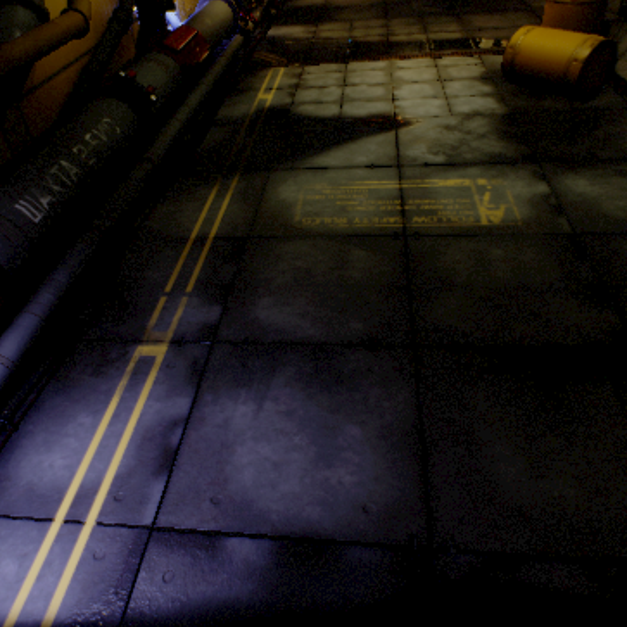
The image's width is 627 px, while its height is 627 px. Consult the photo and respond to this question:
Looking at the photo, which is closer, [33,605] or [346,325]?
[33,605]

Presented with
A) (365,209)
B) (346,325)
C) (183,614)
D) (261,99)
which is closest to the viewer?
(183,614)

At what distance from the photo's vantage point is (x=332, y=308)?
445 cm

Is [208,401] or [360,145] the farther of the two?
[360,145]

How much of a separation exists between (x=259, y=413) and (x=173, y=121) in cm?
492

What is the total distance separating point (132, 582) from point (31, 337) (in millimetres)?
2039

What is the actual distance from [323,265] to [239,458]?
208cm

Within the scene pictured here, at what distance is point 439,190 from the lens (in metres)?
5.84

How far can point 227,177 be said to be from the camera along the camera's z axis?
6417 millimetres

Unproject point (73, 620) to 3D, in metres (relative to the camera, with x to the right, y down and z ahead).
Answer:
(-1.18, 1.50, 2.72)

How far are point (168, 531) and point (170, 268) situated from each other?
2.59 m

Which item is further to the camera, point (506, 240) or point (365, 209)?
point (365, 209)

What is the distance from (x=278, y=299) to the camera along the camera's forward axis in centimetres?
458

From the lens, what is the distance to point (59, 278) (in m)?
4.47

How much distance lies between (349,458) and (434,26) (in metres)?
10.5

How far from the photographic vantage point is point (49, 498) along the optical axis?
325cm

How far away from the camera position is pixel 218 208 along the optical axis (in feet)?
19.2

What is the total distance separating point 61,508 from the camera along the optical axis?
3192 millimetres

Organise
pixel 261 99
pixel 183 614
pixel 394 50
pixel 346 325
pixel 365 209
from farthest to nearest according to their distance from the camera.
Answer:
pixel 394 50
pixel 261 99
pixel 365 209
pixel 346 325
pixel 183 614

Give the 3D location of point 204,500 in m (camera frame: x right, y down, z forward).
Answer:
(-0.63, 1.07, 3.20)

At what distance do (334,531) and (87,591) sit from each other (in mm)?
1302

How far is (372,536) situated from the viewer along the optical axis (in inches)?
118

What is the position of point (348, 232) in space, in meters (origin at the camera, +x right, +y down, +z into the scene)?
(0.32, -0.79, 5.32)
